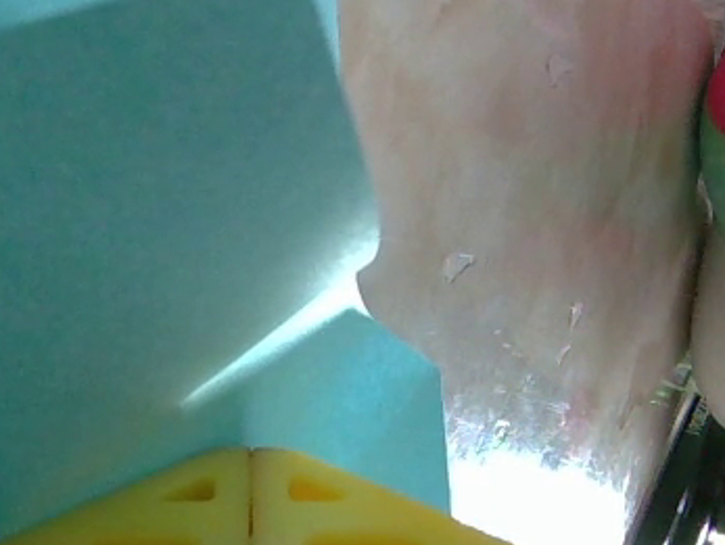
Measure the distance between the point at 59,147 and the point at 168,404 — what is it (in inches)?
1.19

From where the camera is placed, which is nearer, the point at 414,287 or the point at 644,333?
the point at 414,287

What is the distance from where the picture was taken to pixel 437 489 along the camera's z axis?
0.153 metres

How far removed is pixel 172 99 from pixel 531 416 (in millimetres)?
151

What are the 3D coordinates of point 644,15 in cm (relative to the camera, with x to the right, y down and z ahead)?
(7.3, -6.7, 21.8)

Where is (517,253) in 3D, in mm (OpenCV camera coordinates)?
(31, -4, 173)

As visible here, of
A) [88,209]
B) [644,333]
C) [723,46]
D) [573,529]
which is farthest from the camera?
[723,46]

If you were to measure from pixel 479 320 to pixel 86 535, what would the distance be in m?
0.103

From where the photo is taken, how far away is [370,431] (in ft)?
0.407

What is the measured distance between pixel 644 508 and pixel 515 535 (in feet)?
0.596

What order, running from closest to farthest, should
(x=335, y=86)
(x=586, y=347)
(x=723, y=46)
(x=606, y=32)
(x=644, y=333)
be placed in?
(x=335, y=86) → (x=606, y=32) → (x=586, y=347) → (x=644, y=333) → (x=723, y=46)

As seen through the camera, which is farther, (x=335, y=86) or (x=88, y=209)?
(x=335, y=86)

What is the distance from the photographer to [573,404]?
0.773 ft

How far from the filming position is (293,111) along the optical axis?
89 millimetres

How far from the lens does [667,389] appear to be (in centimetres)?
35.9

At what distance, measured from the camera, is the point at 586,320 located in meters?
0.229

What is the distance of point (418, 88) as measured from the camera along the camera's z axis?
0.401 feet

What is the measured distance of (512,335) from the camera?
0.181m

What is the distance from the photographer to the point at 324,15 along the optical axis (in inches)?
3.68

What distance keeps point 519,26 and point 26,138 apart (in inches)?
4.29

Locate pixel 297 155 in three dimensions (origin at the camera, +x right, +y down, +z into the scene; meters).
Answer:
(-0.007, -0.013, 0.091)

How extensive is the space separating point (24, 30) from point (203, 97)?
2.1 cm

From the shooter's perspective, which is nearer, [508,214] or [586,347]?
[508,214]
